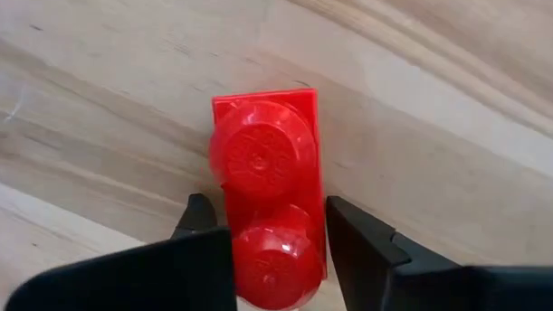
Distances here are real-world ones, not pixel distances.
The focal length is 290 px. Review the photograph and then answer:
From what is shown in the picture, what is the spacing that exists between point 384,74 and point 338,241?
57mm

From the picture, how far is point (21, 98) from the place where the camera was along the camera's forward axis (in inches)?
4.12

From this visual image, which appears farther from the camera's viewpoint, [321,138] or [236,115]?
[321,138]

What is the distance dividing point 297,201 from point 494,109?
0.074 metres

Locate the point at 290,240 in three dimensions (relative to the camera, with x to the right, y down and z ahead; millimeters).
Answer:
(4, 22, 78)

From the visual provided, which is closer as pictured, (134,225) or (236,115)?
(236,115)

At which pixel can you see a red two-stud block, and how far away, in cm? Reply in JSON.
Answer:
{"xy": [266, 156], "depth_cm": 7.6}

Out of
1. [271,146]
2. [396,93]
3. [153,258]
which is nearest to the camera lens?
[153,258]

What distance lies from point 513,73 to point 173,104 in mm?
115

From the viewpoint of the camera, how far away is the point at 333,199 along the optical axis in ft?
0.324

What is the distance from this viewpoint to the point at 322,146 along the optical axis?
10.3 centimetres

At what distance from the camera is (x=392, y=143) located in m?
0.102

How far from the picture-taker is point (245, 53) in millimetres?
98

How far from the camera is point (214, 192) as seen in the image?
109mm

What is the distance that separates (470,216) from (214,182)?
95mm

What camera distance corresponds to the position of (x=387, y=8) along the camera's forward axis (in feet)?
0.303

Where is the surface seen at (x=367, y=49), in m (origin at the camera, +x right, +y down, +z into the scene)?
(0.030, -0.035, 0.095)

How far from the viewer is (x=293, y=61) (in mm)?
97
